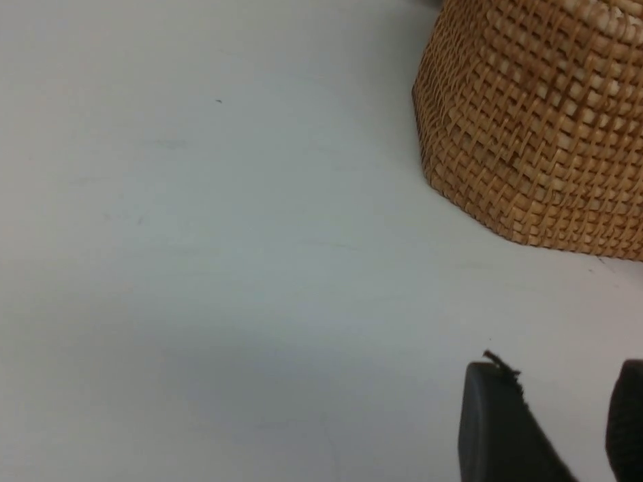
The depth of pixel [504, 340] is 0.27 metres.
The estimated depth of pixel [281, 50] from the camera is 0.42 metres.
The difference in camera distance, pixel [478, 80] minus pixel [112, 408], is 0.09 metres.
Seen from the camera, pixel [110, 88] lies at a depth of 0.35 metres.
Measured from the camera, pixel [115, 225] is 0.27 metres away.
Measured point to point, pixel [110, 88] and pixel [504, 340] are 0.25 metres apart.
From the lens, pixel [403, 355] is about 0.26 metres away.
